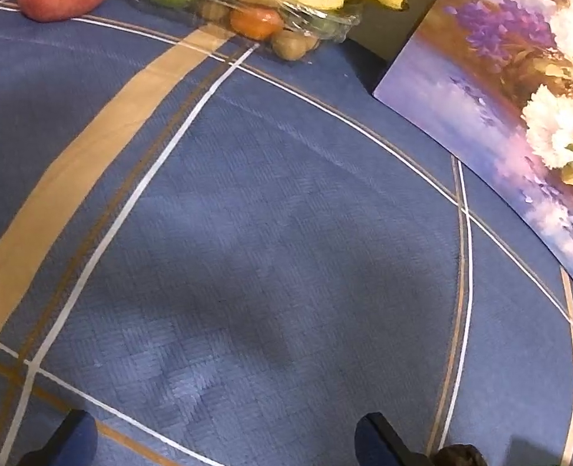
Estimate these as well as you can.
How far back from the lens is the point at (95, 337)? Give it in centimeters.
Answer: 12.1 centimeters
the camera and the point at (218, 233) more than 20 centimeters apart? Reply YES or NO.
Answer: NO
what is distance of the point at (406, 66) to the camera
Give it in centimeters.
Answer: 27.2 centimeters
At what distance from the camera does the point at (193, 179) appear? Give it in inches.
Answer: 6.9 inches
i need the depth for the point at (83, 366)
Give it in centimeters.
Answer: 11.4 centimeters
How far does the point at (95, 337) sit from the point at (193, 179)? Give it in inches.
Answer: 3.5 inches
